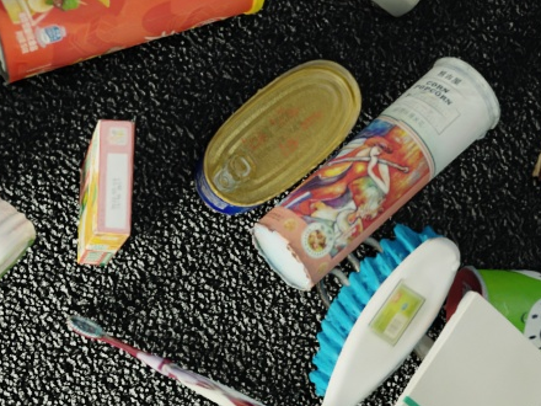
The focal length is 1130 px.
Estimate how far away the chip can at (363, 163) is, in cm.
90.5
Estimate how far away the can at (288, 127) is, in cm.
90.1
